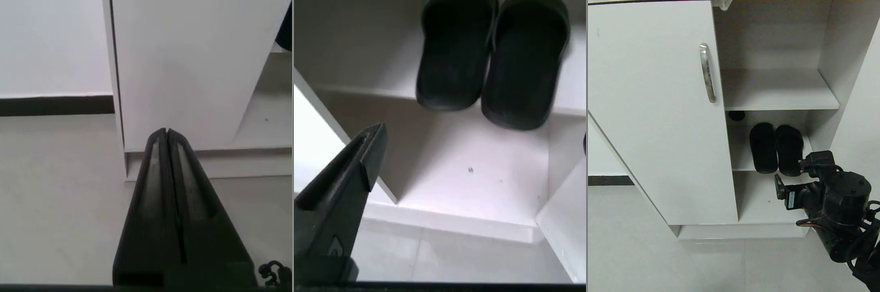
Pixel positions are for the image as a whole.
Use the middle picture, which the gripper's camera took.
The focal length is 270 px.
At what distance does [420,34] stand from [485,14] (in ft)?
0.278

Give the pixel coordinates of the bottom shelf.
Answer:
(479, 182)

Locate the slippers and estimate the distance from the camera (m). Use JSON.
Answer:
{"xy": [495, 57], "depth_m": 0.246}

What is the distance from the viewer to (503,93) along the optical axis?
234 millimetres

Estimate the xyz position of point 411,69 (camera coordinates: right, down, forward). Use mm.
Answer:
(-33, -90, 313)

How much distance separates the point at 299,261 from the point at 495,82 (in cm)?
21.2

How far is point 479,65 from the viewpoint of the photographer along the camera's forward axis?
0.821 feet

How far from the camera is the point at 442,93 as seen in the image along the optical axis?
0.246 m

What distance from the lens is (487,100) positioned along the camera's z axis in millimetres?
237

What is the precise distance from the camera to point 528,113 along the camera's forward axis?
0.228m

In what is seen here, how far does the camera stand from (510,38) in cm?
24.6

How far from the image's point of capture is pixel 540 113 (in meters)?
0.228

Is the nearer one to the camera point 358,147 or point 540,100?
point 358,147

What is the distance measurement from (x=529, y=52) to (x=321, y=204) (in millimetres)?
228

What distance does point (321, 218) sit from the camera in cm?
7.4

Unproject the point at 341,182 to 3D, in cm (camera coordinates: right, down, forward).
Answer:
(-3.0, 1.1, 8.6)

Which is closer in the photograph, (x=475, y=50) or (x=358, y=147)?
(x=358, y=147)
